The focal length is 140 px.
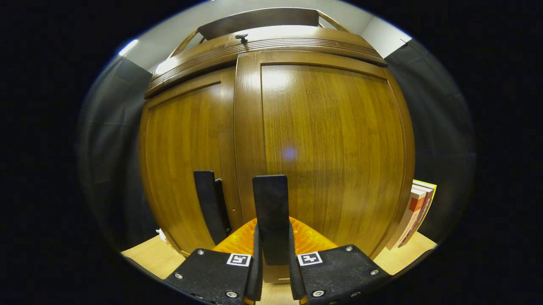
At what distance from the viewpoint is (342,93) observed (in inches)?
6.15

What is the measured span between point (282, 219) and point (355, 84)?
23.0cm

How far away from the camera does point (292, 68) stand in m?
0.157

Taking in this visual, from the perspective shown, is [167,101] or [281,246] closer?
[281,246]

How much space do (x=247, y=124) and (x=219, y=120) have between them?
0.055 meters

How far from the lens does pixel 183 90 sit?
7.40 inches

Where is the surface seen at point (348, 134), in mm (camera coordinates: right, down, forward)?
(101, -32, 158)

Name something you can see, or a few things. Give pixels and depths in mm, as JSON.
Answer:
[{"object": "matching handle", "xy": [210, 203], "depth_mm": 148}, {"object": "dark upright handle", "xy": [270, 212], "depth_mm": 116}]

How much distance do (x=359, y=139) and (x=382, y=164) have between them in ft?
0.203

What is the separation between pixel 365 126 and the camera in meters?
0.156

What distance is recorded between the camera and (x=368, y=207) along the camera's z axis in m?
0.160

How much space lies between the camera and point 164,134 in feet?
0.640

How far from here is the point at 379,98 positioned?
0.153 metres

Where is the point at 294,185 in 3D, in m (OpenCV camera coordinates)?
(0.027, 0.043, 0.163)

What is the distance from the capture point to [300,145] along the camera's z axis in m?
0.161

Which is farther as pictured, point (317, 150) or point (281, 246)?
point (317, 150)

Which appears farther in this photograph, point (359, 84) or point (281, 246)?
point (359, 84)

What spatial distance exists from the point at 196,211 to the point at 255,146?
16.9cm
